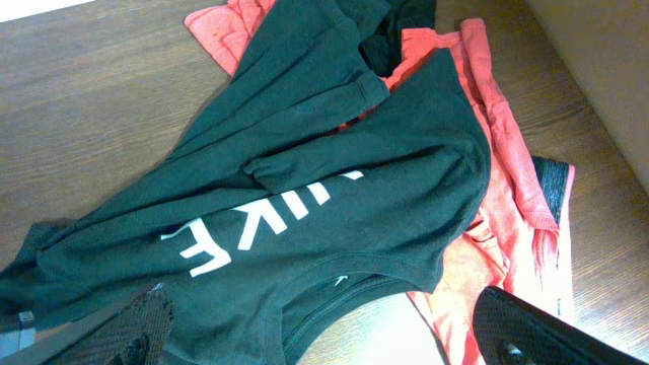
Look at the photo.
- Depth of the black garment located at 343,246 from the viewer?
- 0.387 m
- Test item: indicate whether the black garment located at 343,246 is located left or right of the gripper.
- right
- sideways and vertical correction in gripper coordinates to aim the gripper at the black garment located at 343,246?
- right 0.024 m, down 0.159 m
